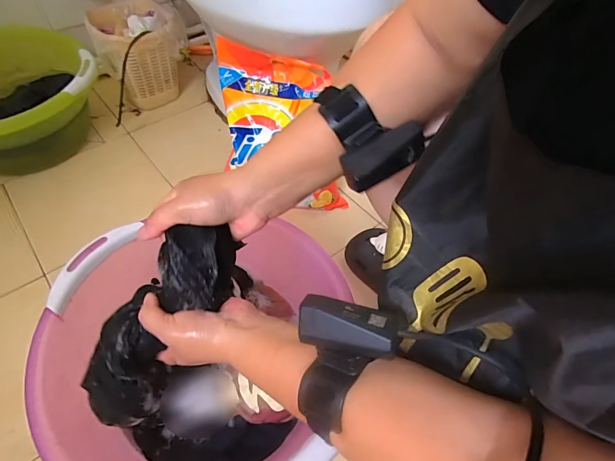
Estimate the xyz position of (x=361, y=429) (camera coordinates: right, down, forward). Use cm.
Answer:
(3.4, 12.5, 23.7)

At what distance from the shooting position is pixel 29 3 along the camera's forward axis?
0.966 m

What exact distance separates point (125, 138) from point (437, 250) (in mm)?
946

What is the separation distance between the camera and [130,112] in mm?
1026

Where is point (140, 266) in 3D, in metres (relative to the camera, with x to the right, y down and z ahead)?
(-0.257, 0.056, 0.563)

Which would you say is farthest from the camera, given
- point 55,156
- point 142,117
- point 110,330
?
point 142,117

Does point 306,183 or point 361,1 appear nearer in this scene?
point 306,183

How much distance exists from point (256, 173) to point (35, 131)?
2.376 feet

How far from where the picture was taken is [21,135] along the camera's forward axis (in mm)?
762

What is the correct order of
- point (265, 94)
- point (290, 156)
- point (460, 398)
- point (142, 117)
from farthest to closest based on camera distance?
point (142, 117), point (265, 94), point (290, 156), point (460, 398)

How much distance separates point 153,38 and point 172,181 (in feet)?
1.119

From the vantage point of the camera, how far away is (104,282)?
525 mm

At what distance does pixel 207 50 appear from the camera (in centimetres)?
122.3

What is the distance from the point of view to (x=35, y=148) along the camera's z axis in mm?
866

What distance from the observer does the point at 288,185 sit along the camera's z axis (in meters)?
0.335

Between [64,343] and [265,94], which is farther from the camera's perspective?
[265,94]

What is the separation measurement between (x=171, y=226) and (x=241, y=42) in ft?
1.633

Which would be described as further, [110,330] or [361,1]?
[361,1]

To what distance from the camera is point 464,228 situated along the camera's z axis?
0.788 feet

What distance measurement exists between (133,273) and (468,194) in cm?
49.3

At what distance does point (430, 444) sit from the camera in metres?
0.216

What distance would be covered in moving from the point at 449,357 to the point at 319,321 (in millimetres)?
111

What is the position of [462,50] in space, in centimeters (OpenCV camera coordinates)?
(11.5, -13.5, 29.1)
